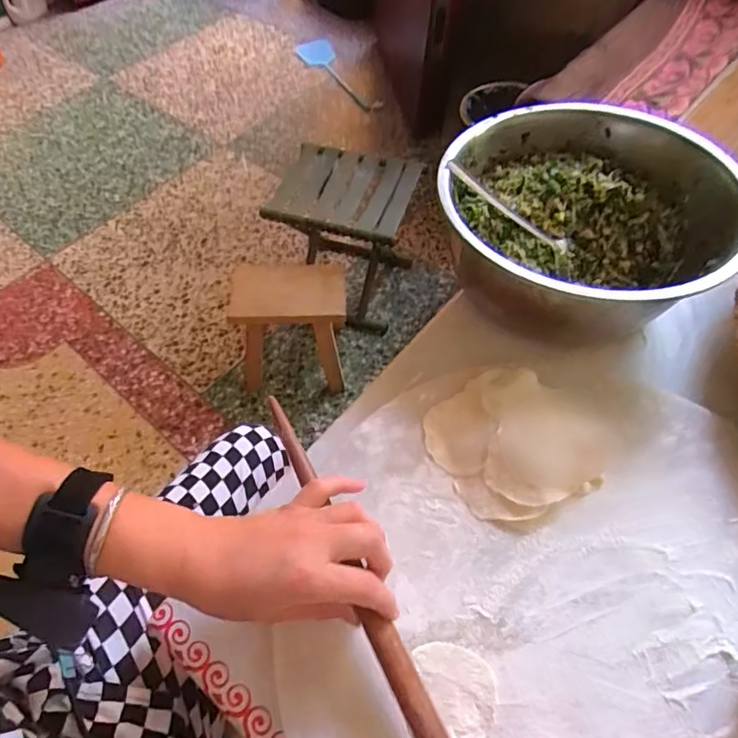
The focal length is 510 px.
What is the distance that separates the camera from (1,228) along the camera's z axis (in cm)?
142.8

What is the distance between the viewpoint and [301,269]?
1106 millimetres

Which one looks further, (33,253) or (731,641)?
(33,253)

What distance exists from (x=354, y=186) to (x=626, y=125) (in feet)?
2.202

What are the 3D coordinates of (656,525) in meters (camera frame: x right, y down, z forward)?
(0.219, 0.123, 0.417)

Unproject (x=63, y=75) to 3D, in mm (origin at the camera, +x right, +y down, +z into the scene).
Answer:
(-1202, -1144, 1898)

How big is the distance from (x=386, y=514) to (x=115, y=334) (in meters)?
1.104

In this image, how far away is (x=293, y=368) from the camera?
1.209m

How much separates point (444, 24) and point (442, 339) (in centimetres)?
132.5

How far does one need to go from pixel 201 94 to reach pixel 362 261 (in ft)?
3.161

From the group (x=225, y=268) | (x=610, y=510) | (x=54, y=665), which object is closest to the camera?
(x=54, y=665)

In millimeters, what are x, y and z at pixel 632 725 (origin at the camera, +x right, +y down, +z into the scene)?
(169, 233, 342)

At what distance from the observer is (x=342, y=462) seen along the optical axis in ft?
1.419

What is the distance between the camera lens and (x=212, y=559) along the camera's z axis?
0.977 ft

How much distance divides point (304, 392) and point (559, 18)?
4.320ft

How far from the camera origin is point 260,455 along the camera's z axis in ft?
1.831

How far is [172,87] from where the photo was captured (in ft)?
6.084

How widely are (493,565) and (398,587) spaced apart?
75 mm

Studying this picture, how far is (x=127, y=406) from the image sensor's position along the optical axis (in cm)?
111.8

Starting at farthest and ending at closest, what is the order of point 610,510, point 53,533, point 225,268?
point 225,268, point 610,510, point 53,533

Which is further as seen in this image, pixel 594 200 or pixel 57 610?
pixel 594 200

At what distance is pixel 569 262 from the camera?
21.67 inches
